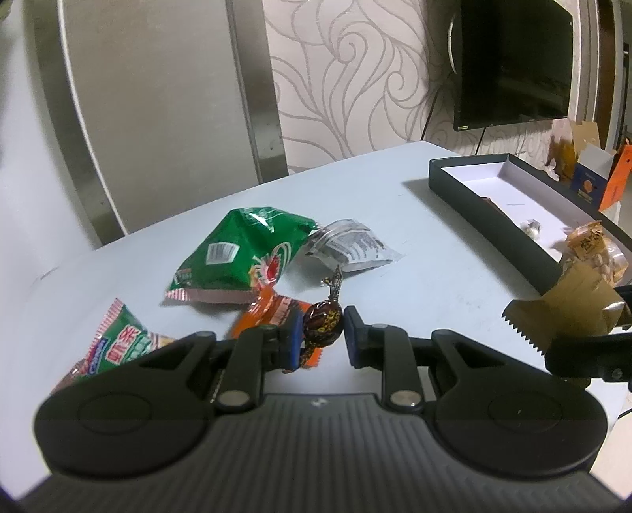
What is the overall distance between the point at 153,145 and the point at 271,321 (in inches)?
14.82

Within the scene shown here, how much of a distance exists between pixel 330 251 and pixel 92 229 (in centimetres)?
49.5

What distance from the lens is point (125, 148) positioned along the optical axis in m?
0.38

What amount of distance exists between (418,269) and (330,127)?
0.43 m

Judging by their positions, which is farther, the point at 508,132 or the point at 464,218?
the point at 508,132

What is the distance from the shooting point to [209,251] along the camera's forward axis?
0.22 meters

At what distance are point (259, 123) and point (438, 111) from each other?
0.50 m

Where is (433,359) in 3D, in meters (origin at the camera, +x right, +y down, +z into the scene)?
(0.038, 0.038, 0.086)

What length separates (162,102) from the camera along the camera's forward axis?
1.236 feet

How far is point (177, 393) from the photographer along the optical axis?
58mm

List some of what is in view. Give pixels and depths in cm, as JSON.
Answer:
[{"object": "white table", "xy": [435, 253], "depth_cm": 28.5}, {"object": "small dark wrapped candy", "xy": [322, 326], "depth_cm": 14.1}]

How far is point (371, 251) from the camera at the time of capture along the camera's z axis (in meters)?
0.26

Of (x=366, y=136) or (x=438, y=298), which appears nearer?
(x=438, y=298)

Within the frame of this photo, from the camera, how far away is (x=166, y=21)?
11.99 inches

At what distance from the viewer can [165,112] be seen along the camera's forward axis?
0.39 metres

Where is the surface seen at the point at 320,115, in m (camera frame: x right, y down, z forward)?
(0.001, -0.266, 0.565)

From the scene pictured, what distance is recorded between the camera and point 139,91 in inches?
13.71

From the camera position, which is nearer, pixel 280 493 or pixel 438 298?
pixel 280 493
